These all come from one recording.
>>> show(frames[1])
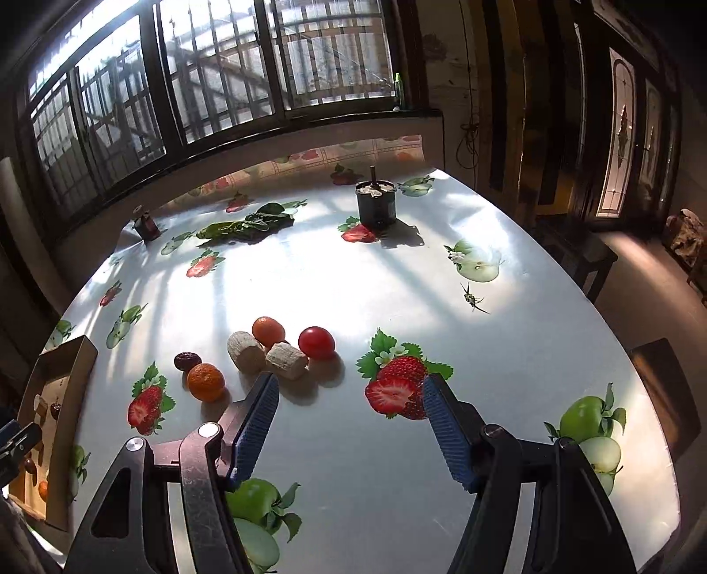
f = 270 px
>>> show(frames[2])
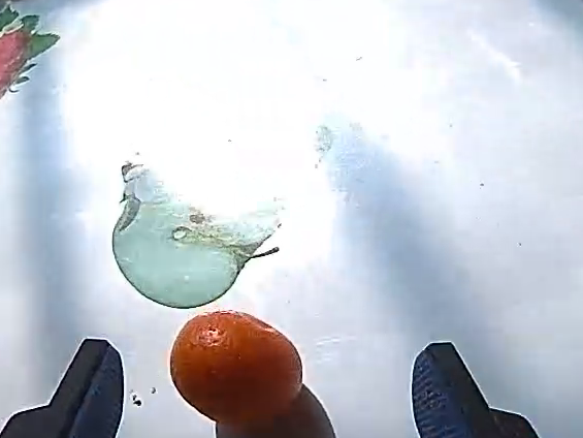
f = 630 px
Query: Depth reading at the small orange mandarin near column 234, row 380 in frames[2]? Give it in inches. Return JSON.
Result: {"answer_in": 5.6}
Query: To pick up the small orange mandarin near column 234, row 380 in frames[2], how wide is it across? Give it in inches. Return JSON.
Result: {"answer_in": 1.3}
